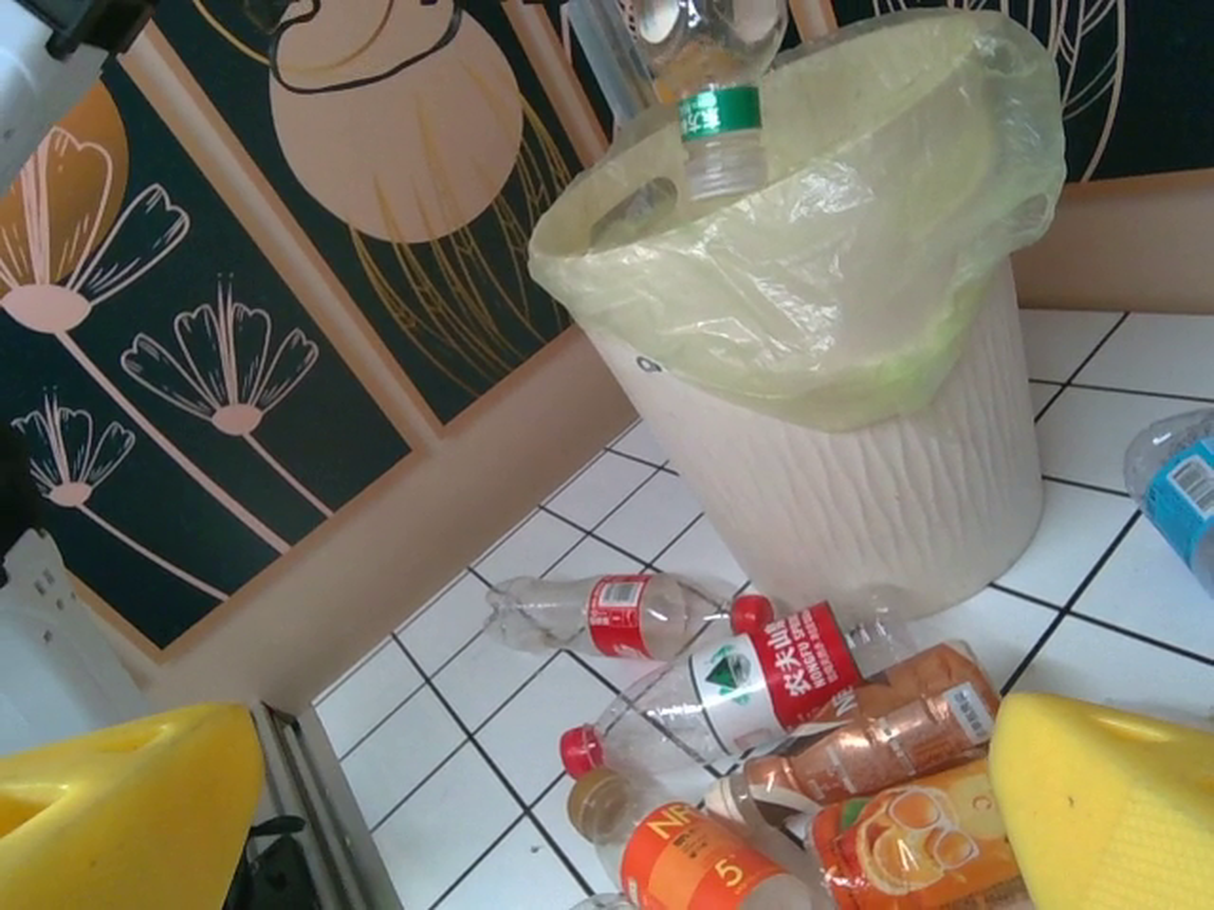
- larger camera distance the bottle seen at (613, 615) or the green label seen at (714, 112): The bottle.
